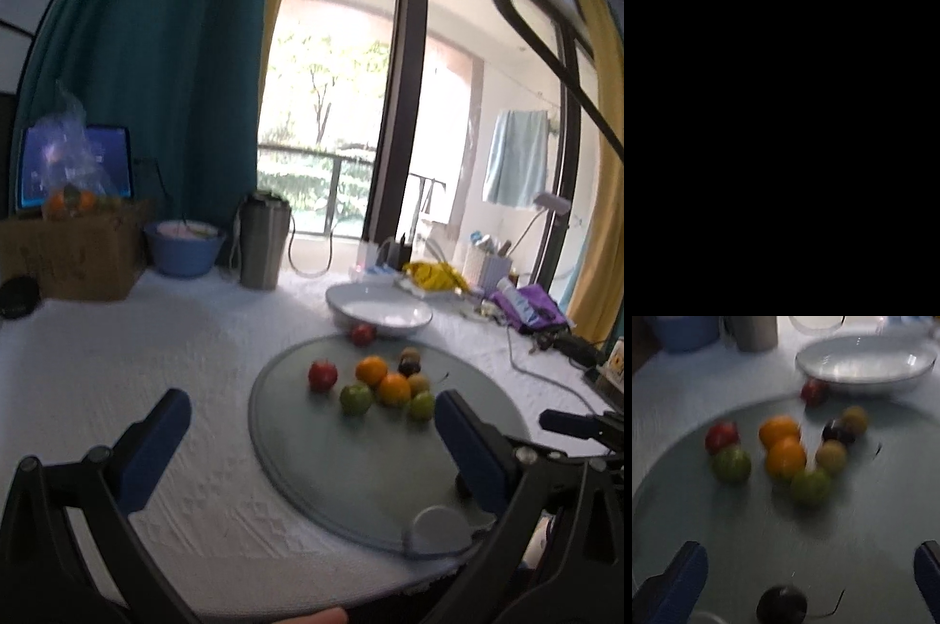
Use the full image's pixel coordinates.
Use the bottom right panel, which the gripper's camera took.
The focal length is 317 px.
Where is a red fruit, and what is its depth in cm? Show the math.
Location: (722, 436)
Opposite edges: (704, 444), (737, 428)
Span in pixels = sqrt((737 - 704)^2 + (444 - 428)^2) = 37 px
True span ≈ 3.3 cm
Distance from the camera = focal length * true span / span in pixels = 317 * 3.3 / 37 = 28.3 cm
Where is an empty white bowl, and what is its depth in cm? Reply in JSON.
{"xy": [866, 364], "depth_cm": 40.8}
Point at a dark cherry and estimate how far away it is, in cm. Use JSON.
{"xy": [782, 608], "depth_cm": 14.9}
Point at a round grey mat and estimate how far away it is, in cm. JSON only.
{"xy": [917, 534], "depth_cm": 20.4}
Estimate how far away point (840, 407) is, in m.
0.336
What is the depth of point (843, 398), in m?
0.352
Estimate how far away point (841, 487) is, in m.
0.247
